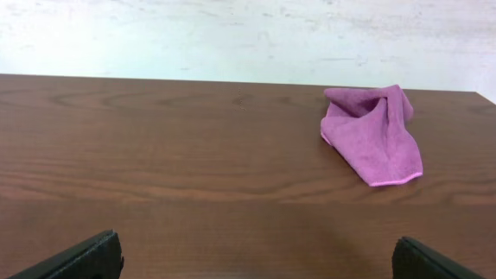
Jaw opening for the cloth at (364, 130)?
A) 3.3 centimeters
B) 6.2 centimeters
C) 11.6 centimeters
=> C
